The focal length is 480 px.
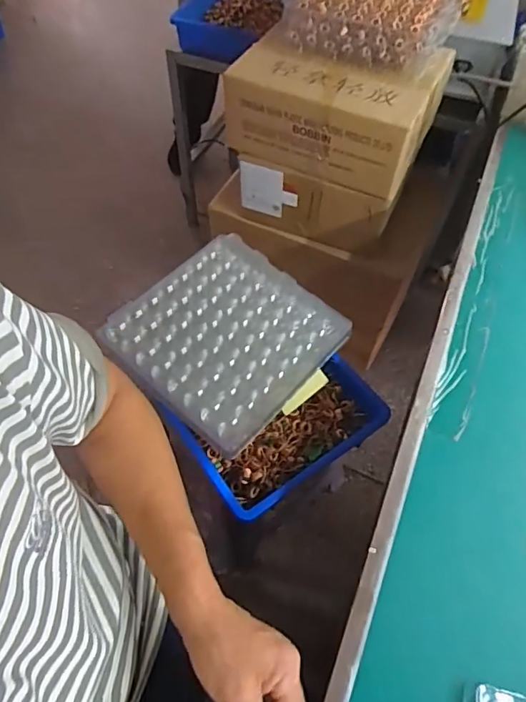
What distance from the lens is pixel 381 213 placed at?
965 mm

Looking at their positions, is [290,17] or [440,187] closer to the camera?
[290,17]

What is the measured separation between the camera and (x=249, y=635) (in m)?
0.381

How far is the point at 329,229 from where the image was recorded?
1.045 m

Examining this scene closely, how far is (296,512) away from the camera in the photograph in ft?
3.718

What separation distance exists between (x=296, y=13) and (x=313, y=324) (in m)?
0.623

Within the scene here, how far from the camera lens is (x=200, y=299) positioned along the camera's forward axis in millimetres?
779

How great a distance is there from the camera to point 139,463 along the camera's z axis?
440 mm

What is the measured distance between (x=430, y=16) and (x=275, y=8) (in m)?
0.539

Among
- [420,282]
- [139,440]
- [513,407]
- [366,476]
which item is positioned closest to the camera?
[139,440]

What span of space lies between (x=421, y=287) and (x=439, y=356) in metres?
1.010

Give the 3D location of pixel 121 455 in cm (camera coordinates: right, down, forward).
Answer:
(-12.9, 9.5, 44.0)

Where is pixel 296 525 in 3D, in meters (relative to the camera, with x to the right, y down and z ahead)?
(0.078, 0.408, 1.127)

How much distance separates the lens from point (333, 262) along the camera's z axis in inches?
43.27

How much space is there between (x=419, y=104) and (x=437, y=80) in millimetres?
72

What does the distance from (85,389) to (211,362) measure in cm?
33.8

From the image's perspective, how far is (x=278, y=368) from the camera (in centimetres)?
72.0

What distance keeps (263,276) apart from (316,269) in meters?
0.348

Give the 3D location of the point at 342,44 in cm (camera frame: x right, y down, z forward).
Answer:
(14.9, -57.4, 90.5)

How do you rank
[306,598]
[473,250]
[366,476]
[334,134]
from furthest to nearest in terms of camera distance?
[366,476]
[306,598]
[334,134]
[473,250]

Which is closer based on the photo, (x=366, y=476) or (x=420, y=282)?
(x=366, y=476)

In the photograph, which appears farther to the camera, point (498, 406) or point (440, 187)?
point (440, 187)

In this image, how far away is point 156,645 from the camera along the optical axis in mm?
447
